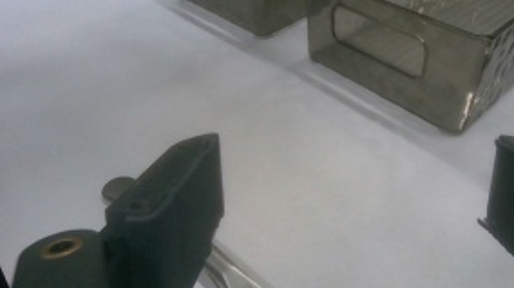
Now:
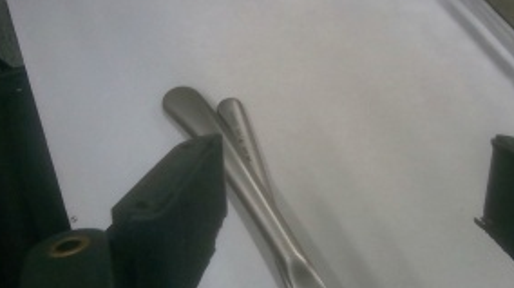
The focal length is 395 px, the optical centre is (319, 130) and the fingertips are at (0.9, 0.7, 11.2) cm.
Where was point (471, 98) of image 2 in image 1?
[353, 140]
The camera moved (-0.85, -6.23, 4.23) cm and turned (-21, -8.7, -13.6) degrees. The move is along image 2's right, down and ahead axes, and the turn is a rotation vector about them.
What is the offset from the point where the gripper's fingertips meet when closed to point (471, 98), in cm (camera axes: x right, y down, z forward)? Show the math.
Match in image 1: (353, 140)
Lens distortion: small
Without the rotation = (353, 140) rotated by (21, 8.7, 13.6) degrees = (433, 6)
Disparity in y = 6 - 98 = -92 px
Pixels from centre = 6 - 130 = -124 px
Depth = (focal length * move down - pixels from centre * move ahead) / disparity = (395 * (-6.23) - (-124) * 4.23) / (-92) = (-2460.85 - (-524.52)) / (-92) = -1936.33 / (-92) = 21.0 cm
Right of the camera = (x - centre x) * depth / focal length = (471 - 319) * 21.0 / 395 = 8.1 cm
Down from the camera = (y - centre y) * depth / focal length = (98 - 130) * 21.0 / 395 = -1.7 cm
Offset = (right, down, depth) - fingertips = (8.1, -1.7, 21.0) - (0.9, 0.7, 11.2) = (7.2, -2.4, 9.8) cm
Between the fingers? no
